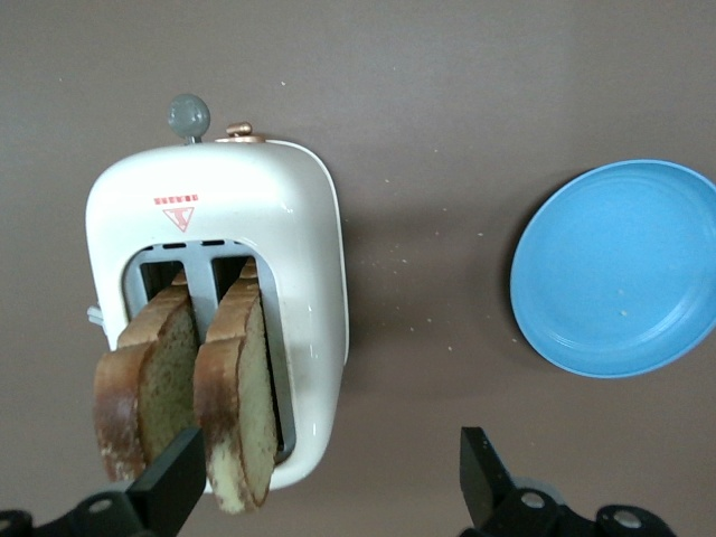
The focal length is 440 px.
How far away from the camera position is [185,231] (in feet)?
0.770

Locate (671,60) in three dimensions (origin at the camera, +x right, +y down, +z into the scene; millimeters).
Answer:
(255, -174, 353)

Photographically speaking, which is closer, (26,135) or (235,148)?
(235,148)

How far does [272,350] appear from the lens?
0.255m

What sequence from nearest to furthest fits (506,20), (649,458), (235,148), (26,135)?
(235,148) → (506,20) → (26,135) → (649,458)

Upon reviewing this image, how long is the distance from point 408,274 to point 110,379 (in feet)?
0.884

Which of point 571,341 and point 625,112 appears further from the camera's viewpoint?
point 571,341

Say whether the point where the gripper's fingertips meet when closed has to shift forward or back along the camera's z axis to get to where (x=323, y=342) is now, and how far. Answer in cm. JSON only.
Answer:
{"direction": "forward", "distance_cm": 10.6}

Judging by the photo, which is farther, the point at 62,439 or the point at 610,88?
the point at 62,439

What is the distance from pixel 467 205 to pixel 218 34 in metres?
0.255

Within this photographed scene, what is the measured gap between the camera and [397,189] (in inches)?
15.20

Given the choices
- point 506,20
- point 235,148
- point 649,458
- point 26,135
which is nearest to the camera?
point 235,148

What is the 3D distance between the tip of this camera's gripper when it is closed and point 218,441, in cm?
6.0

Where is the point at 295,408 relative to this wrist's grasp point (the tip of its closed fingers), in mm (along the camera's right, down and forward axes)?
(-30, 21, 100)

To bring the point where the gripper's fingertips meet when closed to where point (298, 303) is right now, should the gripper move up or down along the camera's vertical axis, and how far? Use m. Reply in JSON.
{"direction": "up", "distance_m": 0.045}

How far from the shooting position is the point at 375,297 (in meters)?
0.414

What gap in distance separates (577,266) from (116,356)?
368mm

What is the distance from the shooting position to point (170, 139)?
0.378 metres

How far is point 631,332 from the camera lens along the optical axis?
0.408 metres

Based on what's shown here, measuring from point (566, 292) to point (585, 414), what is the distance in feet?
0.463

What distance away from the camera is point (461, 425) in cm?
45.0

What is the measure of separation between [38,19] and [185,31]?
0.395 ft

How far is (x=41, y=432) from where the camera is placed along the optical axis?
18.27 inches

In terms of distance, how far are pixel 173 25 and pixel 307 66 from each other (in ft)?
0.374

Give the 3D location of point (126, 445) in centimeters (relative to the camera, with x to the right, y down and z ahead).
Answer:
(-10.4, 7.7, 19.1)

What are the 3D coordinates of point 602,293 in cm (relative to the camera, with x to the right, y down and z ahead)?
(22.3, 1.9, 39.9)

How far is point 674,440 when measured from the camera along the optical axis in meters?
0.449
